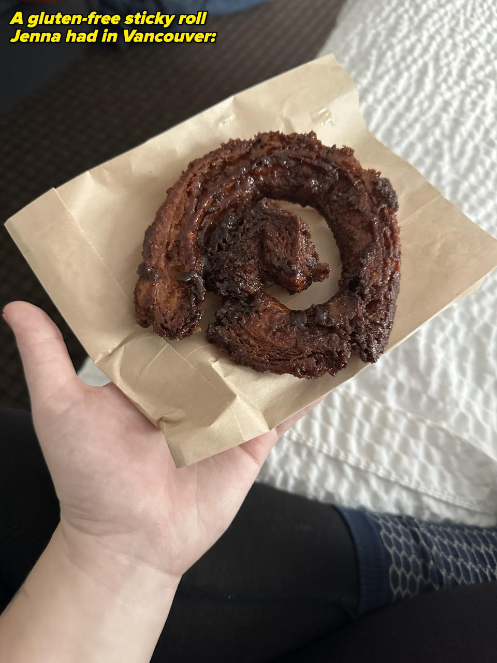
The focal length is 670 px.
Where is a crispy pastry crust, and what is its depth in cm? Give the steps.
Pixel: (274, 251)
Edge pixels: (144, 243), (399, 265)
Size in pixels = sqrt((399 - 144)^2 + (265 - 243)^2) = 256 px
Actual size ≈ 12.0 cm
Distance from the camera = focal length * actual size / size in pixels = 670 * 12.0 / 256 = 31.4 cm
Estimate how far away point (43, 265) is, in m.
0.31
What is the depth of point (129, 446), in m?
0.29
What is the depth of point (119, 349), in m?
0.31
